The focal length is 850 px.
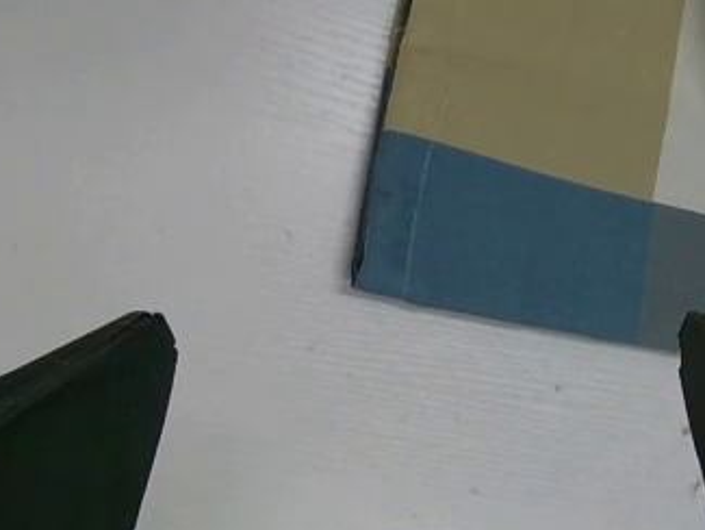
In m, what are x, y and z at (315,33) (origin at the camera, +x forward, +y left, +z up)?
(0.342, 0.014, 0.093)

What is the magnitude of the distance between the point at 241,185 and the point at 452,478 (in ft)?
0.488

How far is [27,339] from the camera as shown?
0.323m

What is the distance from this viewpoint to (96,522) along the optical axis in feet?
0.412

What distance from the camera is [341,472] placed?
0.348m

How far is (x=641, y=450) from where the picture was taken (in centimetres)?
37.6

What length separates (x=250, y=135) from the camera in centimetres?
33.8

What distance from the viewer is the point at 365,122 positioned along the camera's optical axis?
346 mm

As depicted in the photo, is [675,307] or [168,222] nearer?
[168,222]

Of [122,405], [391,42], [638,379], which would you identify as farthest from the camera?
[638,379]

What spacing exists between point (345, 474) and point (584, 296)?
12.7cm

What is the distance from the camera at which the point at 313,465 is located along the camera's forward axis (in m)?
0.345

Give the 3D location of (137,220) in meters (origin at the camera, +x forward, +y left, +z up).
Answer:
(0.330, 0.079, 0.017)

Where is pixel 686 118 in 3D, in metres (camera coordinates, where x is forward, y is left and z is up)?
(0.375, -0.154, 0.068)

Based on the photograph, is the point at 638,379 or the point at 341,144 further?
the point at 638,379

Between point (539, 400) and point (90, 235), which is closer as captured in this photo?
point (90, 235)

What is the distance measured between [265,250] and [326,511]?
4.22 inches

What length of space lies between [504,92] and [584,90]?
0.128 ft

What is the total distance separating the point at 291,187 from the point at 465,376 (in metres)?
0.107

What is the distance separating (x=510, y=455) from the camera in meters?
0.363

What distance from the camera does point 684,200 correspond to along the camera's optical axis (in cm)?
37.6

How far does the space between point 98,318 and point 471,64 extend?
7.02 inches

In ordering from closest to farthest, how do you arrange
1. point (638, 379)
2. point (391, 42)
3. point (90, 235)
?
point (90, 235) → point (391, 42) → point (638, 379)
